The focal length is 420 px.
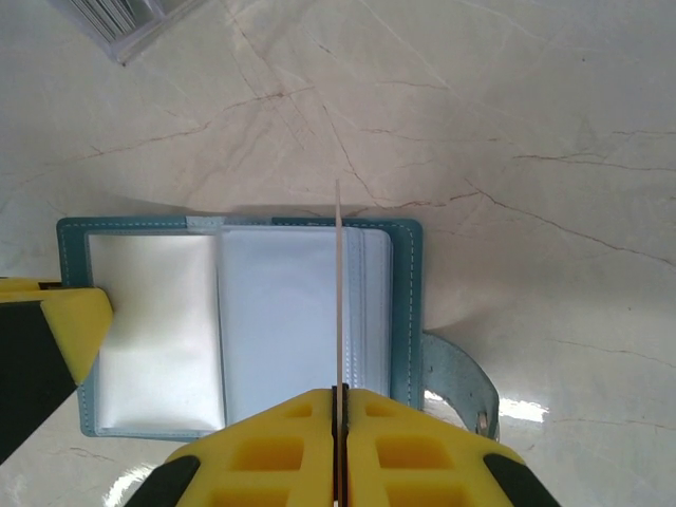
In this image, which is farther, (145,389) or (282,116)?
(145,389)

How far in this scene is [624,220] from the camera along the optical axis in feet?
0.415

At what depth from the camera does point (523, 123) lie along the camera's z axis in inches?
5.21

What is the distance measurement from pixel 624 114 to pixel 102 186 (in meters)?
0.210

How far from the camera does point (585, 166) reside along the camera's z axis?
0.420 ft

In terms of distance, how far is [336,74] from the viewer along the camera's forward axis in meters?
0.151

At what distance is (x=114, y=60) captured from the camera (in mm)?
183

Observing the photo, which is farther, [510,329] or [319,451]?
[510,329]

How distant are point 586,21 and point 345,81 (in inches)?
3.01

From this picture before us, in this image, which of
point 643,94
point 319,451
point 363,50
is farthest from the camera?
point 363,50

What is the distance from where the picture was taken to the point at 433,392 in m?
0.147

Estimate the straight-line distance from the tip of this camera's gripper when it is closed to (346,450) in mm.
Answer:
28

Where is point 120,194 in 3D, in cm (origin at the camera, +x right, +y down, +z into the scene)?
(-9.9, -2.8, 19.3)

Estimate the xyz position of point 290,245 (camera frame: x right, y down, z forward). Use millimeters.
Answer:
(-15, -3, 150)

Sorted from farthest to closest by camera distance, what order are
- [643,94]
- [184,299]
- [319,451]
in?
1. [184,299]
2. [643,94]
3. [319,451]

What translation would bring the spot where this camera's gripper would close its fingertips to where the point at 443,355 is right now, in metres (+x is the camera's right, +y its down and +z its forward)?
(0.037, 0.000, 0.051)

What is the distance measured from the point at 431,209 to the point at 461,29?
0.059 meters

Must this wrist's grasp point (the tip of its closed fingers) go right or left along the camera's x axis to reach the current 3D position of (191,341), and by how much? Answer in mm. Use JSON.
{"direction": "left", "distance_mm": 61}

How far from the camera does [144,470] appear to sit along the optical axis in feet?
0.700

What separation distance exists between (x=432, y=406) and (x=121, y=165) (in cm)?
17.0

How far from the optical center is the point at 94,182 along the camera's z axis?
0.197 m

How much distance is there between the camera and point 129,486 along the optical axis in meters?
0.219

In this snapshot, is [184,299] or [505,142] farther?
[184,299]

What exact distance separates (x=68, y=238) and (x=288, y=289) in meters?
0.106

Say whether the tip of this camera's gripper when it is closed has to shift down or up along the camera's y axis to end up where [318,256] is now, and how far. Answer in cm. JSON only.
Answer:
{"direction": "up", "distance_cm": 3.5}

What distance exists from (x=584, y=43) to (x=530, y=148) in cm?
3.3

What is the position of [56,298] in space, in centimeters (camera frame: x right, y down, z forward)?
(-10.3, 1.6, 15.3)
